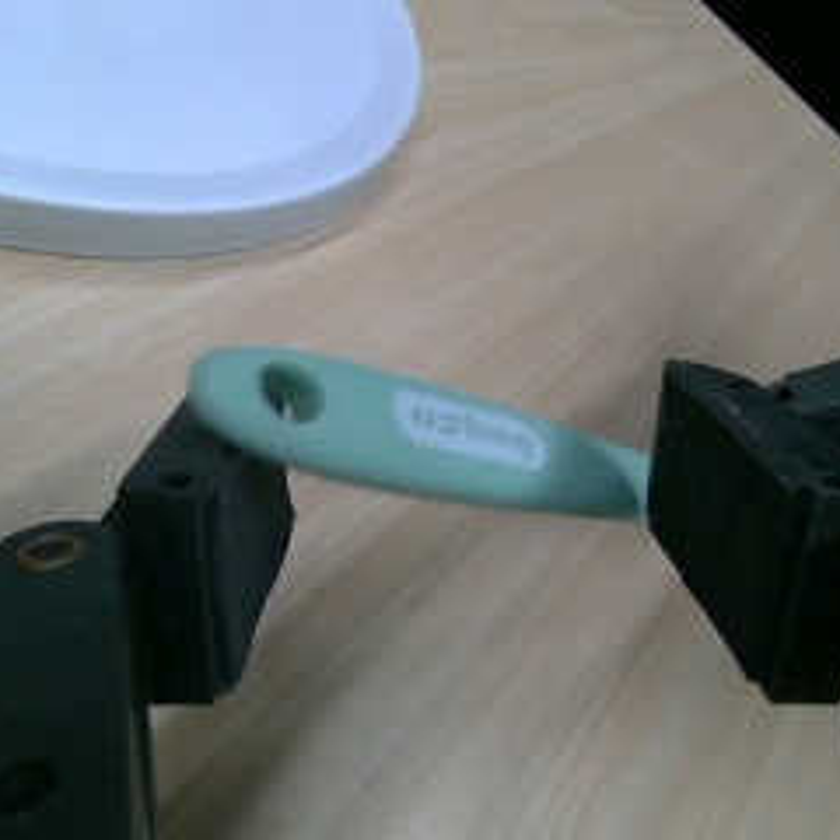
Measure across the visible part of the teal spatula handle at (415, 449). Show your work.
Actual span ≈ 1.3 cm
Endpoints: (405, 492), (431, 387)
Span in pixels = √((431 - 405)² + (492 - 387)²) = 108 px
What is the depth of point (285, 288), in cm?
16.5
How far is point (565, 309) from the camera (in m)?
0.214
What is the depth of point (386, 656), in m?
0.131
